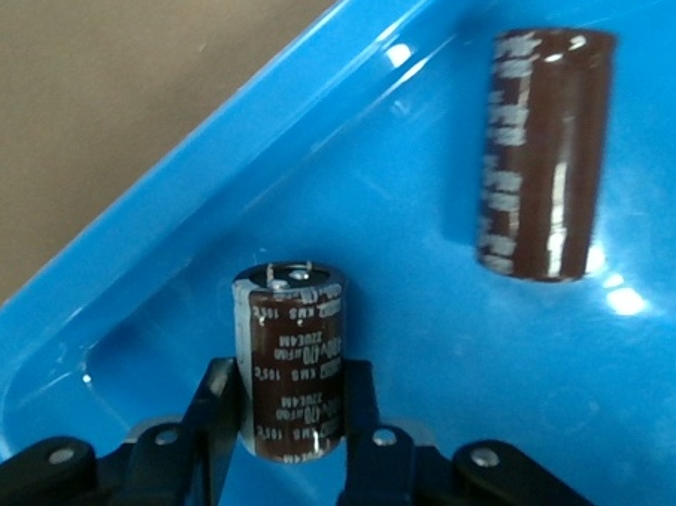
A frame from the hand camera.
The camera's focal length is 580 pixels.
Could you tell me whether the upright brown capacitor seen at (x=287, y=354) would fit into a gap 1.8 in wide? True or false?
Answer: true
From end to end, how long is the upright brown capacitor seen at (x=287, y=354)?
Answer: 2.0 in
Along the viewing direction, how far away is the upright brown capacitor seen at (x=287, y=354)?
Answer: 5.6 in
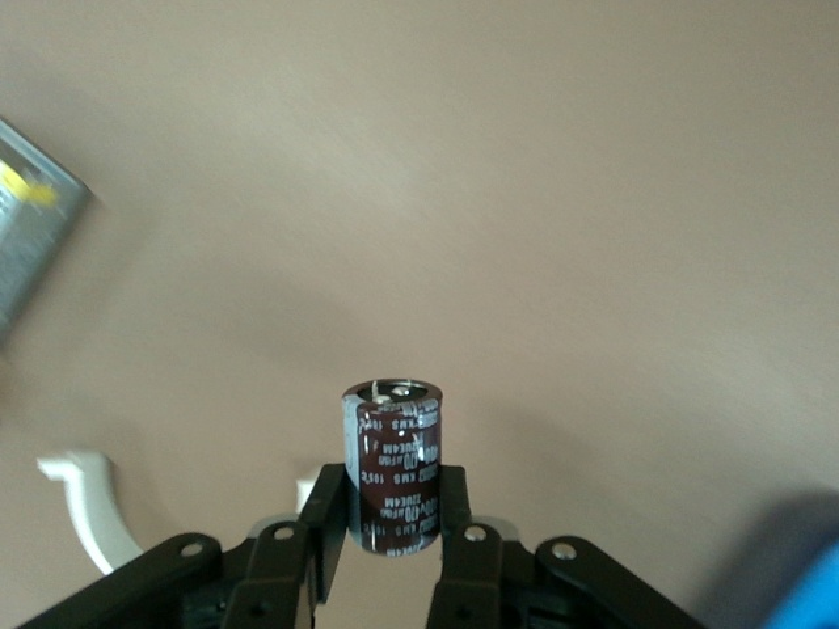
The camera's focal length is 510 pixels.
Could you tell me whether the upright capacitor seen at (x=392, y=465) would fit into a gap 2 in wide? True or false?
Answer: true
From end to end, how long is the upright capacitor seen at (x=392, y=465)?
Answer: 2.1 in
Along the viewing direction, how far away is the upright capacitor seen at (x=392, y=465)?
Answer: 5.6 in
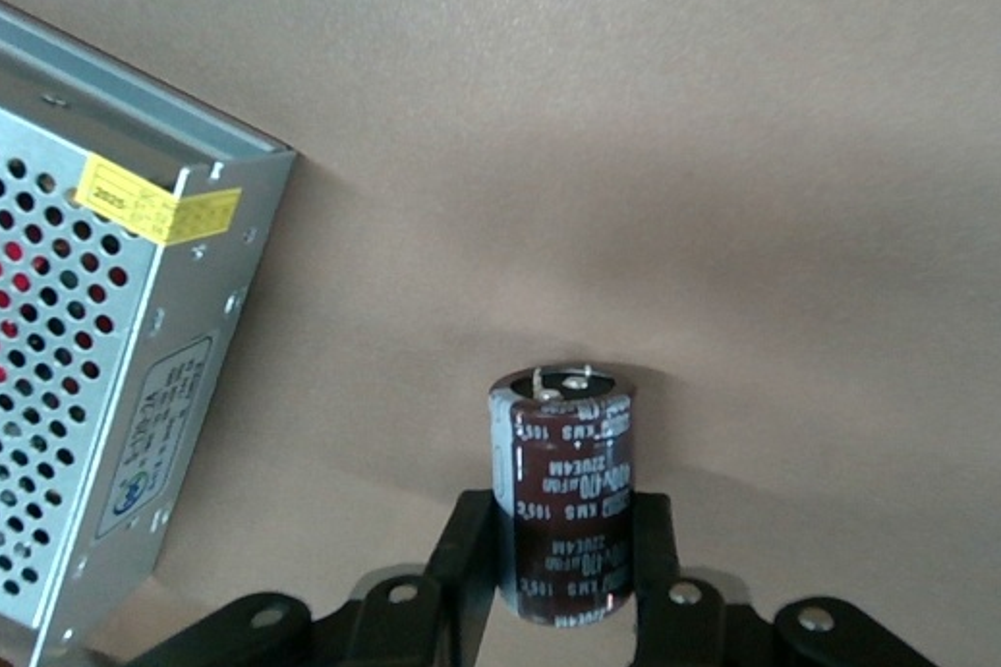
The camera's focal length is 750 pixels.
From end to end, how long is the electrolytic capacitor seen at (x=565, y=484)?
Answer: 2.0 in
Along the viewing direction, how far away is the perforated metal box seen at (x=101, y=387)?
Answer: 5.8 in
